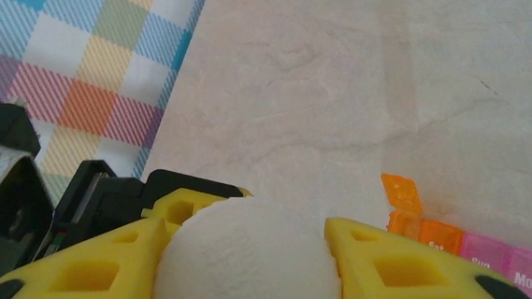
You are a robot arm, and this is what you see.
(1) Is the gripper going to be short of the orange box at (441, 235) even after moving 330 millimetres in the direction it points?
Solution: nope
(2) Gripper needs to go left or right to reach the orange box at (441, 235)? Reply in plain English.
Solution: Horizontally, the orange box at (441, 235) is offset from the gripper to the right.
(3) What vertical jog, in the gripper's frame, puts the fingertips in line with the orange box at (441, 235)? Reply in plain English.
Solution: The up/down move of the end effector in its own frame that lines it up with the orange box at (441, 235) is 145 millimetres down.
